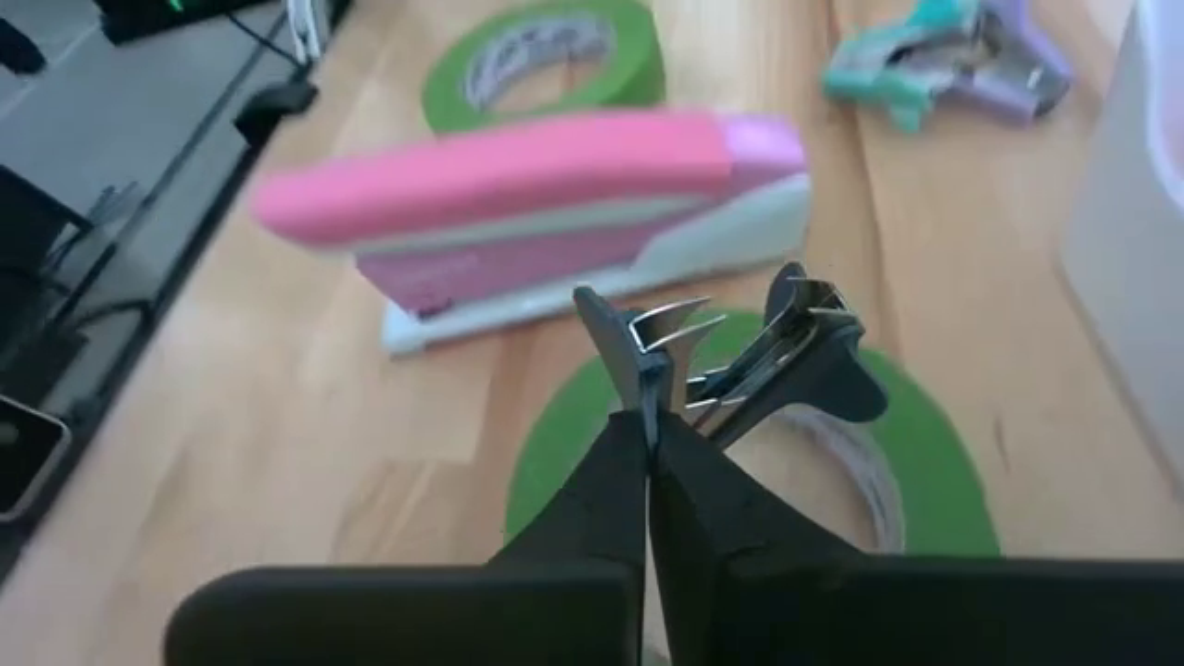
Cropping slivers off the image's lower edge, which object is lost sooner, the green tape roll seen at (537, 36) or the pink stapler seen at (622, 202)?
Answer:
The pink stapler.
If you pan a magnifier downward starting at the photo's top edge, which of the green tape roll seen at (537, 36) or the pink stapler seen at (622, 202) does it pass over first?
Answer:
The green tape roll.
